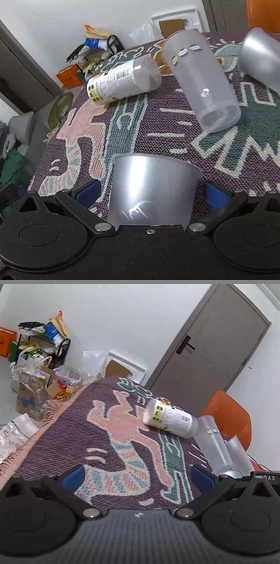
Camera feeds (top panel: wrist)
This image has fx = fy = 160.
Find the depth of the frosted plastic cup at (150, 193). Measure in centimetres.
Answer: 10.1 cm.
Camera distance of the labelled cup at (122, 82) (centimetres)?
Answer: 24.3 cm.
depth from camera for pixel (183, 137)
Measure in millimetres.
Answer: 200 mm.
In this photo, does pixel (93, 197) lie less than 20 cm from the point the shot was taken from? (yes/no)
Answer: Yes.
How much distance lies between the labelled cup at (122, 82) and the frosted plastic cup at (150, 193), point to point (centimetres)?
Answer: 19.3 cm.
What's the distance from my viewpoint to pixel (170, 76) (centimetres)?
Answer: 27.5 cm.
